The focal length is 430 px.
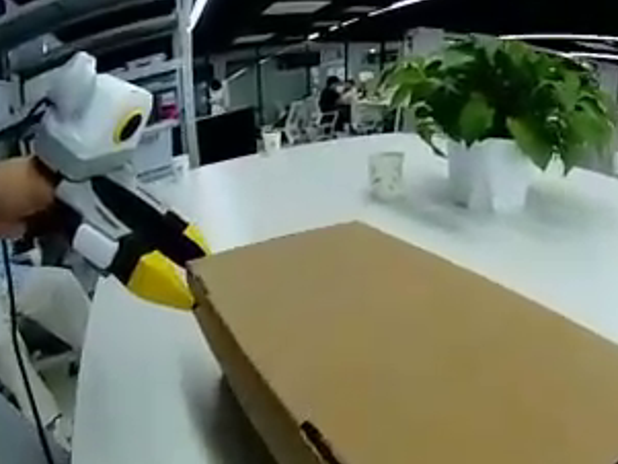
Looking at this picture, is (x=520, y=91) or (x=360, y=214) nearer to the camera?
(x=520, y=91)

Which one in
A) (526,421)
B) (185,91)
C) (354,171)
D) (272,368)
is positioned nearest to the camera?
(526,421)

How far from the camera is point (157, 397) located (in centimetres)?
33.5

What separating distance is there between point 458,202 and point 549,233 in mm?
190

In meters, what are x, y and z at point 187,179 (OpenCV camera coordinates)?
(-0.393, -0.181, 1.357)

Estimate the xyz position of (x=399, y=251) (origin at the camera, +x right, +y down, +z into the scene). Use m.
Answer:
(0.055, 0.012, 0.261)

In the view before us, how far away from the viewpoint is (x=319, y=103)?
6.363 metres

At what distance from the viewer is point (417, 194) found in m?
0.809

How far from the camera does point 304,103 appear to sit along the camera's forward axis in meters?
6.200

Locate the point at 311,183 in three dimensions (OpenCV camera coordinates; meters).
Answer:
(0.001, -0.110, 0.998)

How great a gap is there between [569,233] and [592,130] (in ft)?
0.553

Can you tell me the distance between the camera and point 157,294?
0.890 feet

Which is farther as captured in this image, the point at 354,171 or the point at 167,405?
the point at 354,171

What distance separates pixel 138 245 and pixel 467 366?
219 millimetres

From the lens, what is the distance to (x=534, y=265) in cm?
46.3

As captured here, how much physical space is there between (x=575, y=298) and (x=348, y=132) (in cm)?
608.1

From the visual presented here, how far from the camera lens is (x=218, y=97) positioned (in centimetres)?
630.0

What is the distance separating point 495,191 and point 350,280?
521 mm

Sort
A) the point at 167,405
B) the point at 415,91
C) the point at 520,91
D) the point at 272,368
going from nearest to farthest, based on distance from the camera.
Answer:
the point at 272,368 < the point at 167,405 < the point at 520,91 < the point at 415,91

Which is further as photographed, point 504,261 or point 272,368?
point 504,261

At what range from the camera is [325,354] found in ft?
0.551

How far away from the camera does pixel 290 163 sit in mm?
1313

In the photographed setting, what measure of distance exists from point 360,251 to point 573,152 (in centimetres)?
52.4
